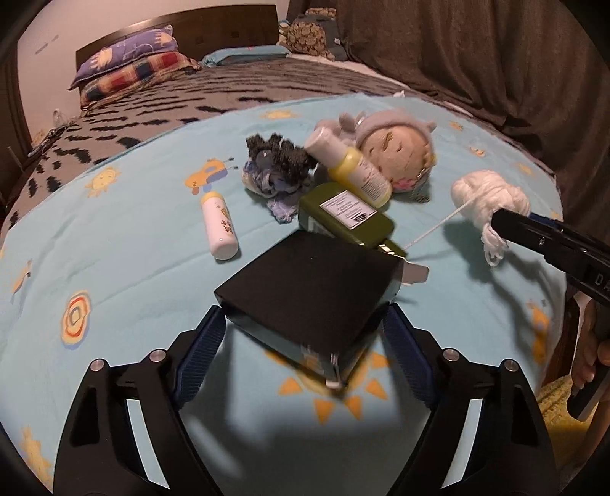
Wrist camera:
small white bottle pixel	(218, 225)
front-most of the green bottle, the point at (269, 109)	the green bottle
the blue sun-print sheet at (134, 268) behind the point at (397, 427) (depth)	5.6 cm
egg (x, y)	not found
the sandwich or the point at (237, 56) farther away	not visible
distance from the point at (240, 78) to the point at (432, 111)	60.4 cm
